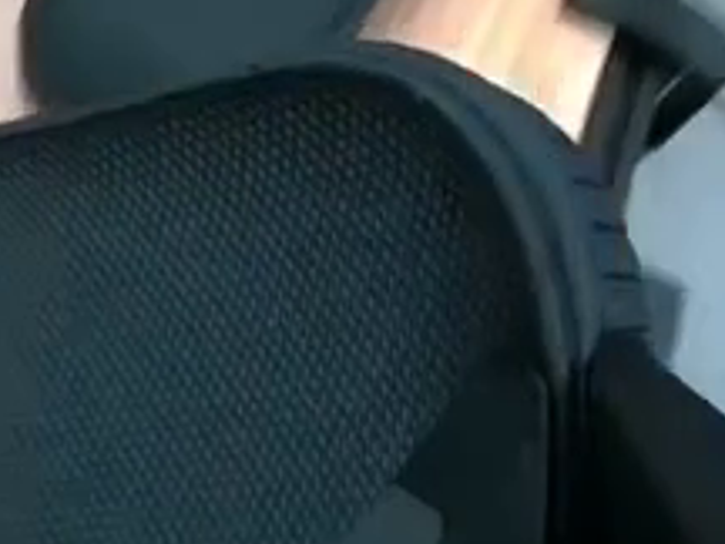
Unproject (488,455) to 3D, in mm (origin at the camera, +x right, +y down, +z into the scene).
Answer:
(9, 13, 79)

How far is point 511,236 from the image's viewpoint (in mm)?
113

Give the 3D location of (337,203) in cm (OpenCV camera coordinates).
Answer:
(-0.3, -0.8, 13.0)

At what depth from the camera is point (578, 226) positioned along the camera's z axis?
4.42 inches

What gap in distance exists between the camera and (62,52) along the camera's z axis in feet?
0.942

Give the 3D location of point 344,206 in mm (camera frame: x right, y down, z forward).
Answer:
(-2, -8, 130)

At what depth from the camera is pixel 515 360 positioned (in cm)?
10.1

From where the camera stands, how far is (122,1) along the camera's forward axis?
0.294 meters

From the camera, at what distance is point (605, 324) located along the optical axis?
10.7 centimetres

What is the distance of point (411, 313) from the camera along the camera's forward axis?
0.125 meters

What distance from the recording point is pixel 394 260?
0.126 meters

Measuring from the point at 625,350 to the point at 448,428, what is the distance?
0.076 ft

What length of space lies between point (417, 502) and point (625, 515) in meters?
0.017

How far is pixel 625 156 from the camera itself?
348mm
